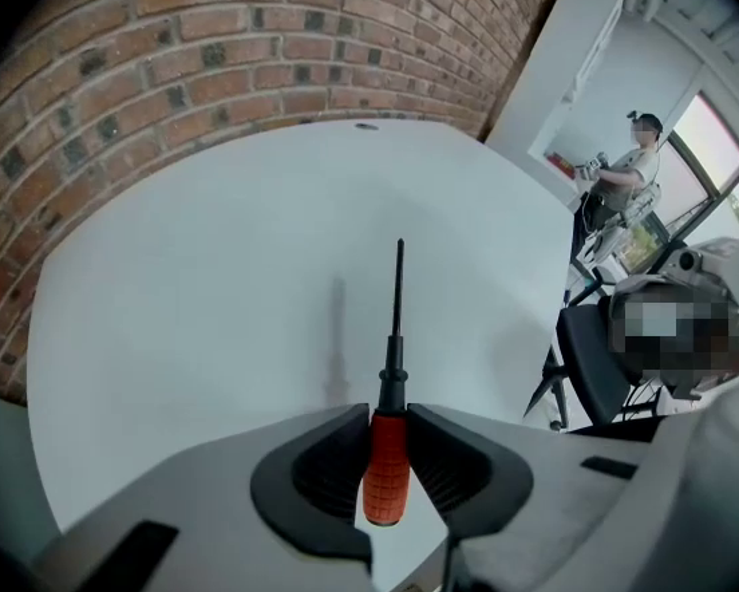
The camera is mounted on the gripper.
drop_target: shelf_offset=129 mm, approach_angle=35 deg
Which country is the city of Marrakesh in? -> Morocco
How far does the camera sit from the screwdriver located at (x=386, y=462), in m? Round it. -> 0.08 meters
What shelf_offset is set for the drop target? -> 129 mm
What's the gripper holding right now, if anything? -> It's holding a screwdriver by its red handle.
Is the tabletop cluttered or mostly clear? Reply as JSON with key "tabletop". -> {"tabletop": "mostly clear"}
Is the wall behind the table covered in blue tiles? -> No, it's brick.
